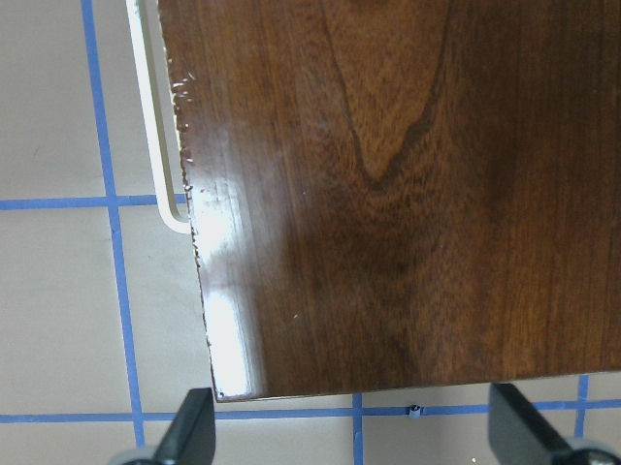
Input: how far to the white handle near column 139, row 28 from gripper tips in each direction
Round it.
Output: 5 in to the left; 7 in up; 5 in forward.
